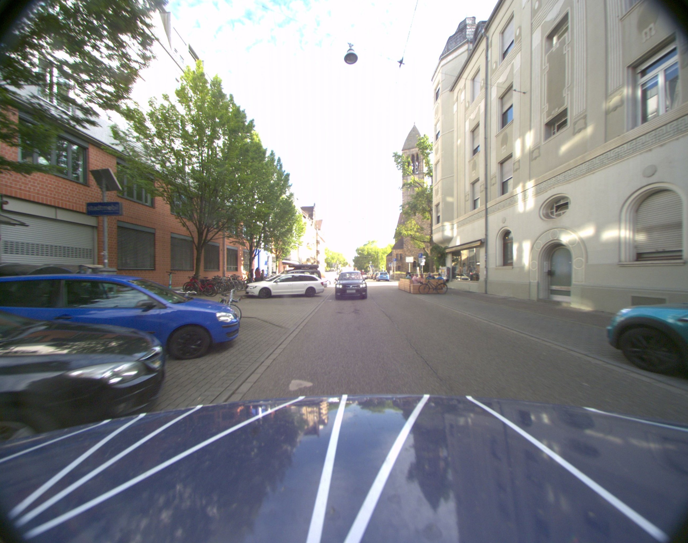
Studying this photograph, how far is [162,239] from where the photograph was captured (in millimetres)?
15126

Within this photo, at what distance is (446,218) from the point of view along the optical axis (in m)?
19.3

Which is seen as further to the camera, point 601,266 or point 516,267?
point 516,267

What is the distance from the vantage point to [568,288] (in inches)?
371

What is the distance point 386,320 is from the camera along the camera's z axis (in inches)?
330

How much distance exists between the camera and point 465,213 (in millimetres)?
17096

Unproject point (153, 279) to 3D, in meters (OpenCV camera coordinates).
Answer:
(-11.50, 0.31, 14.45)

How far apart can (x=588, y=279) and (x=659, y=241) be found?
2.01 m

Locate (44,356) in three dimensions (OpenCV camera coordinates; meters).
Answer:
(-2.79, 0.76, 2.24)

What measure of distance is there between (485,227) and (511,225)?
2.45 meters

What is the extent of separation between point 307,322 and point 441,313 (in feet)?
16.8

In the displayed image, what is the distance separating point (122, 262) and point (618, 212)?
20748 mm

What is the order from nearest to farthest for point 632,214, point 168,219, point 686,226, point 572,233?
point 686,226, point 632,214, point 572,233, point 168,219

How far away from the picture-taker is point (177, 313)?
4266 millimetres

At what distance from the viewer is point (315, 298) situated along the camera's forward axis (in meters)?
15.7

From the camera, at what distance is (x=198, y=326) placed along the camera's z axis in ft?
13.8

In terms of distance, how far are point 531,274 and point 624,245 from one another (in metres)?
3.76

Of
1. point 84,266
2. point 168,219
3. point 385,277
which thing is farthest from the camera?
point 385,277

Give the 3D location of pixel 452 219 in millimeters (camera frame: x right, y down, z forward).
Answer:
(8440, -4286, 19009)

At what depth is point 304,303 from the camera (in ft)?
42.8

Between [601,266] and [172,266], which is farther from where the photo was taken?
[172,266]

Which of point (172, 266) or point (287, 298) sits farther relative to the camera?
point (172, 266)

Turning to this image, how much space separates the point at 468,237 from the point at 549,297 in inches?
289
